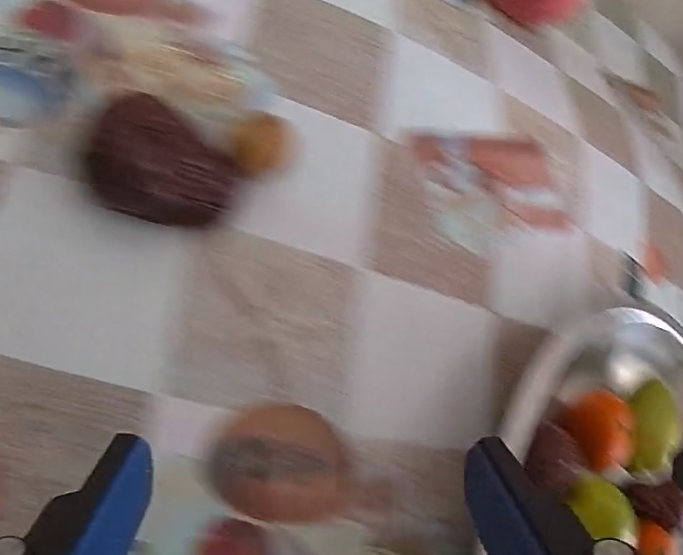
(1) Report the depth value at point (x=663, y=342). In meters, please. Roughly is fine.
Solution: ~0.26 m
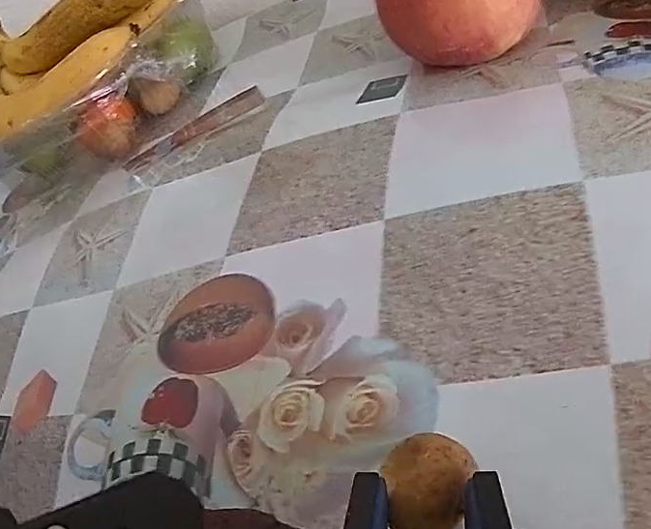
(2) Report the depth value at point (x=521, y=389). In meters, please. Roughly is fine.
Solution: ~0.14 m
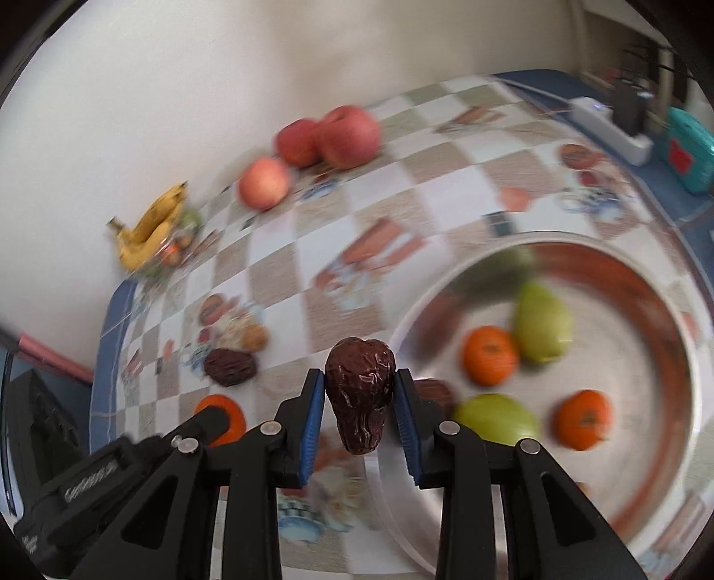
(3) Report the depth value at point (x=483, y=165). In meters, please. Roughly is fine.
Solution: ~0.22 m
